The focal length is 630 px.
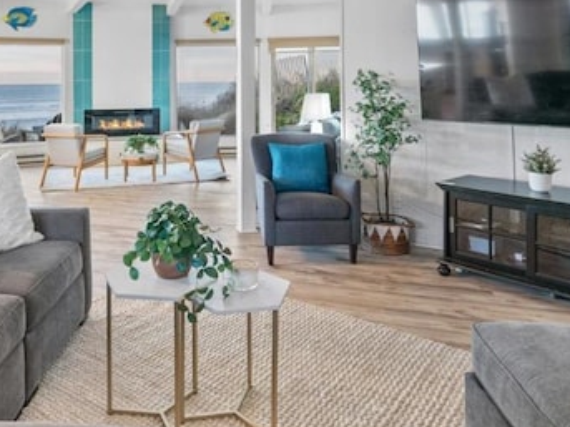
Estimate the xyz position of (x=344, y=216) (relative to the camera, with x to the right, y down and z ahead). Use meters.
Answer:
(0.43, 0.02, 4.75)

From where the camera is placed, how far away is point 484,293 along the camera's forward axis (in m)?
4.20

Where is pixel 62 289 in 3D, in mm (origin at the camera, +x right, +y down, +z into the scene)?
(-1024, 353, 2808)

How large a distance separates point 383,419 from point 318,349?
695mm

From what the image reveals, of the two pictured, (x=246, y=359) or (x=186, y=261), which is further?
(x=246, y=359)

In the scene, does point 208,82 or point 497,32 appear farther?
point 208,82

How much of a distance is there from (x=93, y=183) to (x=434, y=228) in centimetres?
491

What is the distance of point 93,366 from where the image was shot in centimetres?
283

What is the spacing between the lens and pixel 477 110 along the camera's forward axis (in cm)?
465

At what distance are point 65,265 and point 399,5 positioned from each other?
3.57 meters

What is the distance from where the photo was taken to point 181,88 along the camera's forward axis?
35.3 ft

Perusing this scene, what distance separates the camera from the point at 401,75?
5226 millimetres

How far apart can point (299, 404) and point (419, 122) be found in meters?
3.18

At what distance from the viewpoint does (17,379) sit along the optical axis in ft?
7.50

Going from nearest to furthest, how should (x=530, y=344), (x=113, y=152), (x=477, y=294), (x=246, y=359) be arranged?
(x=530, y=344)
(x=246, y=359)
(x=477, y=294)
(x=113, y=152)

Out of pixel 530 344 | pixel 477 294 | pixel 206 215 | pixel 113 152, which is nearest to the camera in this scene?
pixel 530 344

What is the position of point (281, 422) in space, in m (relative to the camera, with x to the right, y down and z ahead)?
(-0.02, 0.79, 2.44)

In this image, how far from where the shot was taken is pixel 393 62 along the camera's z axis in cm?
524

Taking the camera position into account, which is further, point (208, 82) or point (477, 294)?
point (208, 82)

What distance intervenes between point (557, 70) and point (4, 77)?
8.48 m

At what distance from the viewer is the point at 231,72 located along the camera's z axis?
10.9 meters

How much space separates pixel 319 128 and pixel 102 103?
3.80 meters

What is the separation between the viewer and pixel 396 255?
16.7ft
